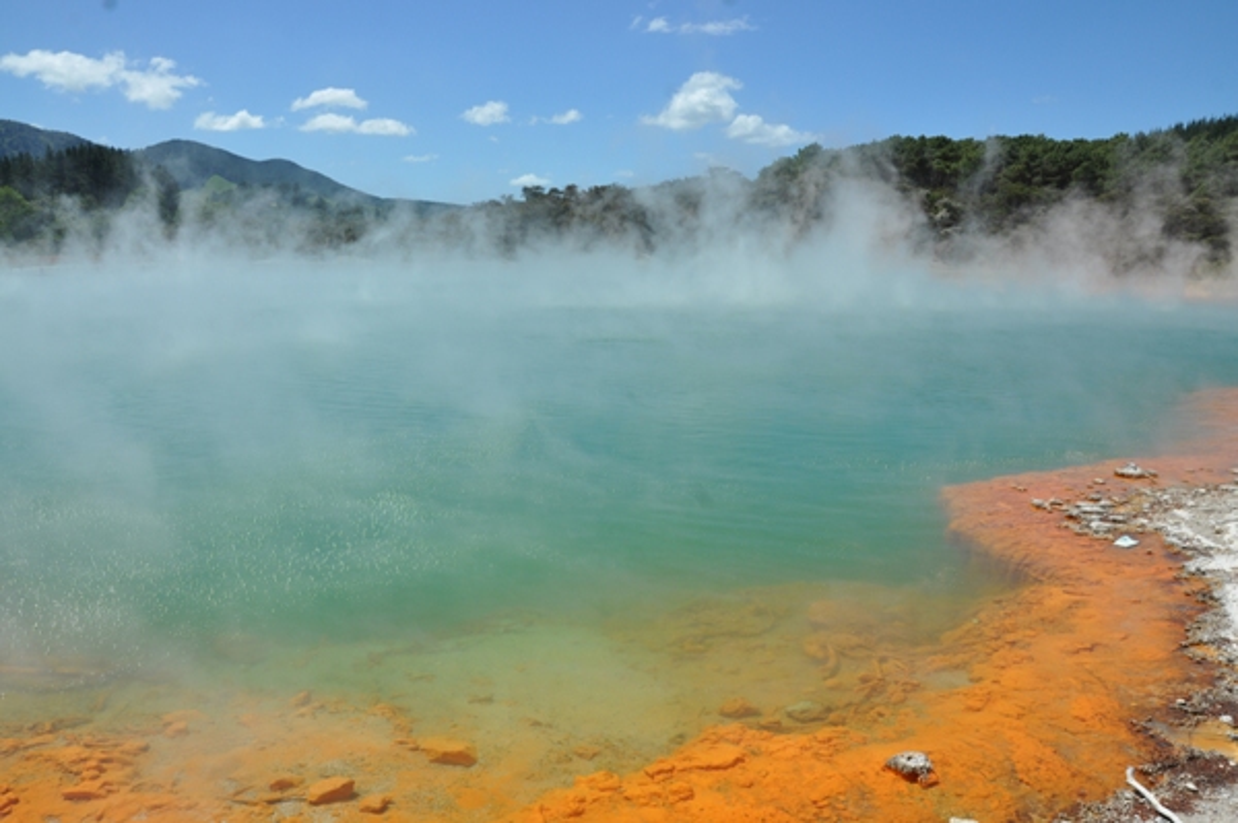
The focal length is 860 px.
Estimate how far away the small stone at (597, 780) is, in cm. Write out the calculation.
Endpoints: (575, 780), (621, 780)
True span ≈ 19.0 cm
Span in pixels = 621 - 575 = 46 px
Distance from the camera = focal length * true span / span in pixels = 860 * 19.0 / 46 = 355.2 cm
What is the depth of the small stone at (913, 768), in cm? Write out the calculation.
Endpoints: (885, 763), (936, 780)
True span ≈ 22.1 cm
Span in pixels = sqrt((936 - 885)^2 + (780 - 763)^2) = 54 px
Distance from the camera = focal length * true span / span in pixels = 860 * 22.1 / 54 = 352.0 cm
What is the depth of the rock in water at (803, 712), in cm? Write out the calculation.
Endpoints: (783, 711), (829, 711)
True span ≈ 21.9 cm
Span in pixels = 829 - 783 = 46 px
Distance from the camera = focal length * true span / span in pixels = 860 * 21.9 / 46 = 409.4 cm
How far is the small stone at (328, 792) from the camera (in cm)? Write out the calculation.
Endpoints: (306, 796), (355, 787)
True span ≈ 20.1 cm
Span in pixels = sqrt((355 - 306)^2 + (796 - 787)^2) = 50 px
Distance from the camera = focal length * true span / span in pixels = 860 * 20.1 / 50 = 345.7 cm
